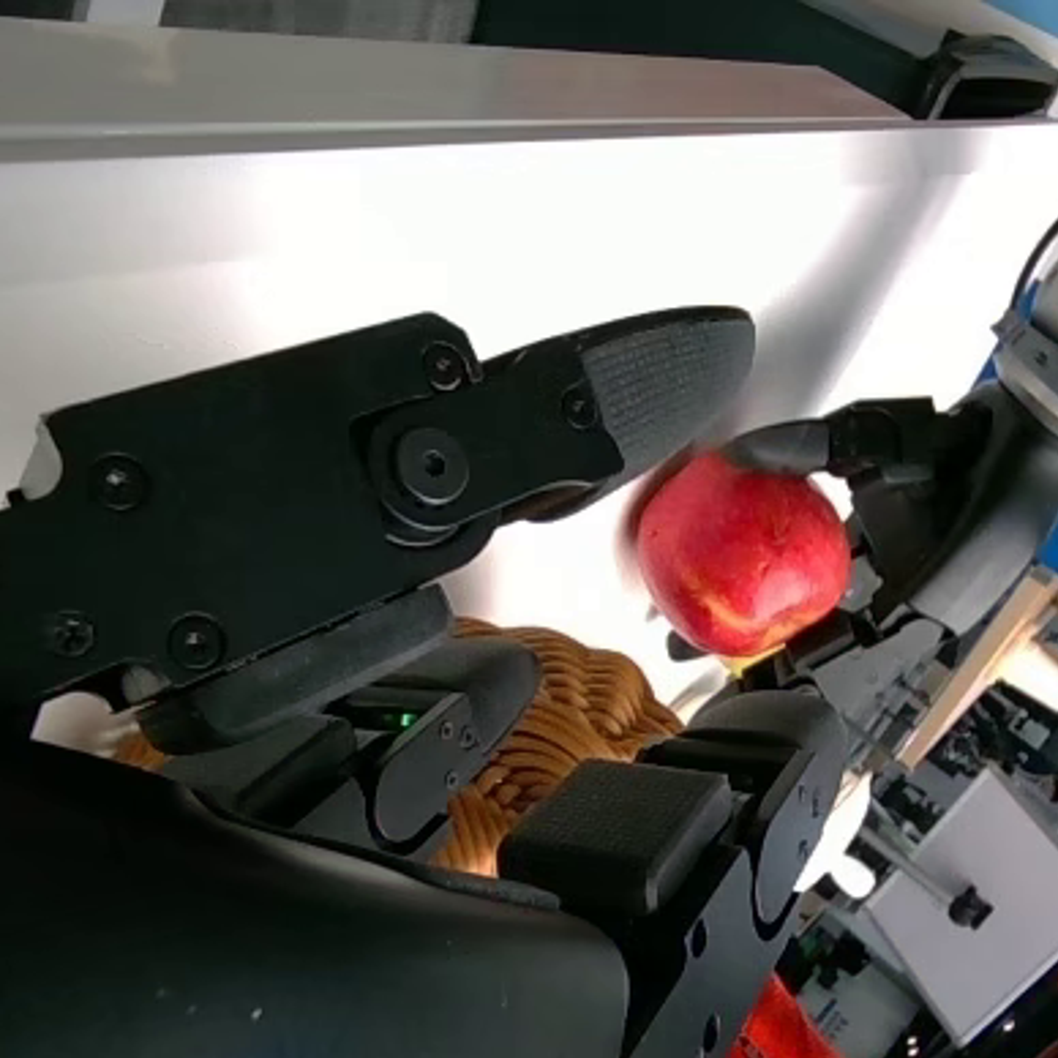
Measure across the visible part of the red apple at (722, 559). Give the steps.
Actual span ≈ 7.5 cm
Endpoints: (654, 605), (822, 493)
Span in pixels = √((822 − 654)² + (605 − 493)²) = 202 px
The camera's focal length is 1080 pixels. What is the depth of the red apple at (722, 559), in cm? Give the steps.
Distance from the camera = focal length × actual span ÷ span in pixels = 1080 × 7.5 ÷ 202 = 40.1 cm
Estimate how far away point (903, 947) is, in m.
1.835
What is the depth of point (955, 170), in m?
0.459
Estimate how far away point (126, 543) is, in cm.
7.3
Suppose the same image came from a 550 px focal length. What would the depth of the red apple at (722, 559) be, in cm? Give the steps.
Distance from the camera = focal length × actual span ÷ span in pixels = 550 × 7.5 ÷ 202 = 20.4 cm
